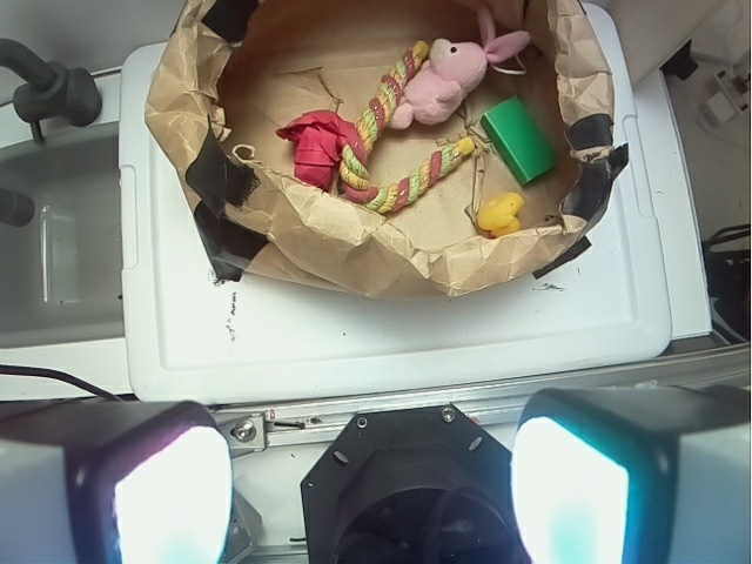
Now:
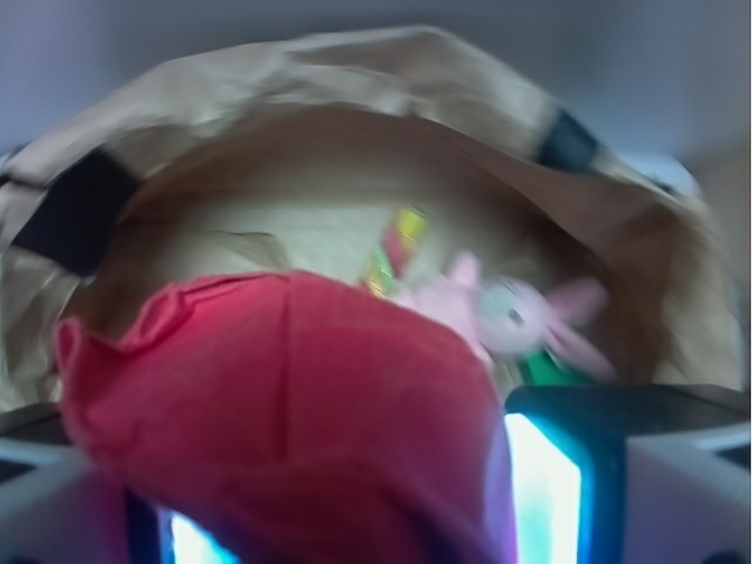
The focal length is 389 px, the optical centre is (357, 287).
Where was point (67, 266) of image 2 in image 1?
[226, 40]
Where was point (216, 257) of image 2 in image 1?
[289, 92]
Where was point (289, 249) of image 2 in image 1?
[333, 81]
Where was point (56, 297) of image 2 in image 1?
[218, 64]
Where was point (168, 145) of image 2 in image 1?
out of view
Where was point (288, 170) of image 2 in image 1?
[328, 28]
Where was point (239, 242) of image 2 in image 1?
[301, 81]
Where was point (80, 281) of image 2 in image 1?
[230, 52]
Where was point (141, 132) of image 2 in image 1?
out of view
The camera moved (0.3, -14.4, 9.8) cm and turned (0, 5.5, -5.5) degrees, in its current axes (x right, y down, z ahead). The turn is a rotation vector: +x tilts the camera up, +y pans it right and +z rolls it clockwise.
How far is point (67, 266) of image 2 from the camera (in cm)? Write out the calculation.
Same point in image 1: (226, 40)
Lens distortion: too large to triangulate
Estimated depth ≈ 10.8 cm
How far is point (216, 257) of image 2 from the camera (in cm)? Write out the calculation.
Same point in image 1: (289, 92)
Lens distortion: small
Without the rotation = (289, 92) rotated by (0, -5.5, 5.5) degrees = (269, 81)
Parallax in y = 81 - 257 = -176 px
Pixels from centre = 81 - 287 = -206 px
Depth = (focal length * move down - pixels from centre * move ahead) / parallax = (389 * (-14.4) - (-206) * 9.8) / (-176) = (-5601.6 - (-2018.8)) / (-176) = -3582.8 / (-176) = 20.4 cm
